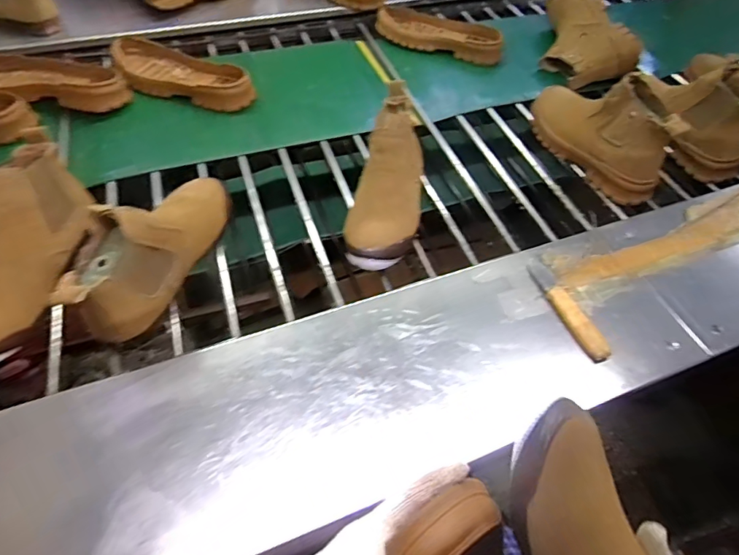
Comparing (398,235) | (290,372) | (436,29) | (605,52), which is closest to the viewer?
(290,372)

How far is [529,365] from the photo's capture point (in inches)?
22.20

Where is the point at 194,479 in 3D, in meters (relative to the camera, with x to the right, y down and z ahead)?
(-0.173, 0.201, 0.493)

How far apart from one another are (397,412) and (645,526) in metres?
0.257

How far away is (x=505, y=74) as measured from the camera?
3.378 feet

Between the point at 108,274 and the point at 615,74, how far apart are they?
3.319 feet

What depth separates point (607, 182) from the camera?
2.577ft

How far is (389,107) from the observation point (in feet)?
2.254

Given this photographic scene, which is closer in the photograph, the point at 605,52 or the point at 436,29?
the point at 605,52

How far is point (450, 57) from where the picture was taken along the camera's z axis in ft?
3.534

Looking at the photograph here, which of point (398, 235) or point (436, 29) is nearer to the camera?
point (398, 235)

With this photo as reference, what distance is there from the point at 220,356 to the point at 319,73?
70.1cm

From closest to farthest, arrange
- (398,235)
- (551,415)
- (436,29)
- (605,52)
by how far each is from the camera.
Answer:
(551,415)
(398,235)
(605,52)
(436,29)

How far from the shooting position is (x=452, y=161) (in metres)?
0.857

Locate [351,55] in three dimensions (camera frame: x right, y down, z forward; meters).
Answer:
(-0.037, -0.507, 1.096)

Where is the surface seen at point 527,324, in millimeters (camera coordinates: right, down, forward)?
(205, 61, 599)

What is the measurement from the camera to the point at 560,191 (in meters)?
0.800

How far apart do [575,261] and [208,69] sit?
0.809 metres

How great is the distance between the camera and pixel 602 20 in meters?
0.976

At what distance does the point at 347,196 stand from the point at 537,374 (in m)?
0.426

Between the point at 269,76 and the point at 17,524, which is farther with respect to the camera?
the point at 269,76

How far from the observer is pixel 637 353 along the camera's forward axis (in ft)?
1.856

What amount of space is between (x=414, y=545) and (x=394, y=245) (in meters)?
0.406
